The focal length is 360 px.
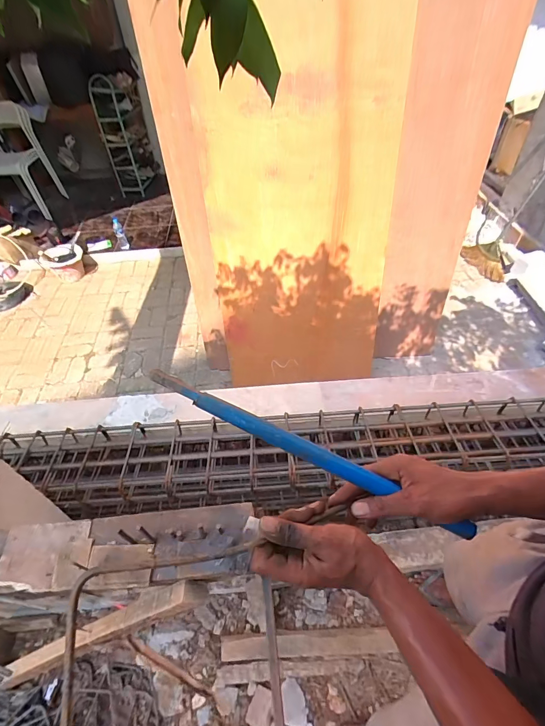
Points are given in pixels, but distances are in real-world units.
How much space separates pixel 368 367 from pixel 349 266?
63.9 centimetres

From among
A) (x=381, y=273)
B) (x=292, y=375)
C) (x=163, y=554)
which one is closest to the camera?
(x=163, y=554)

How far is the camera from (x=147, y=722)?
3.466ft

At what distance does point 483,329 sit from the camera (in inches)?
92.28

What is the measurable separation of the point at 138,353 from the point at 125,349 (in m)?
0.109

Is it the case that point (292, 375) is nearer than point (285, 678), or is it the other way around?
point (285, 678)

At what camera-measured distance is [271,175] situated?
1407mm

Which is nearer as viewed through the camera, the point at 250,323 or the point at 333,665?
the point at 333,665

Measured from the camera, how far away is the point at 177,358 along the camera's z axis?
7.685 feet

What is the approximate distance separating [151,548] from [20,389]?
213.1cm

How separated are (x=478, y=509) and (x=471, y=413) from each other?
3.594 feet

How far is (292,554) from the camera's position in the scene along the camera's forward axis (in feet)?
1.243

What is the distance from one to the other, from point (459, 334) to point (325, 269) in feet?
4.002

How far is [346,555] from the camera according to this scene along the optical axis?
36.5 cm

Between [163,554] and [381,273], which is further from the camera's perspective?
[381,273]

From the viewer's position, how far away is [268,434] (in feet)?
1.363

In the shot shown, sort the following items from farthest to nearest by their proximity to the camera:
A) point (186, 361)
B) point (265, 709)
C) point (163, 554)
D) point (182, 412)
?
point (186, 361)
point (182, 412)
point (265, 709)
point (163, 554)

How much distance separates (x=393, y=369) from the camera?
2138 millimetres

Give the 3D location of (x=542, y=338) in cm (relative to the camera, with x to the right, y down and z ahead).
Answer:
(169.8, -15.4, 226.1)

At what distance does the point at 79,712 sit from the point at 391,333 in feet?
6.620

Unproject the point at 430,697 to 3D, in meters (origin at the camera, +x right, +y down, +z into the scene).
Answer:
(0.138, 0.291, 0.313)

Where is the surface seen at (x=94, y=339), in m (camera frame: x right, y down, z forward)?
(-1.279, -0.166, 2.592)

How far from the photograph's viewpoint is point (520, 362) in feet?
6.993
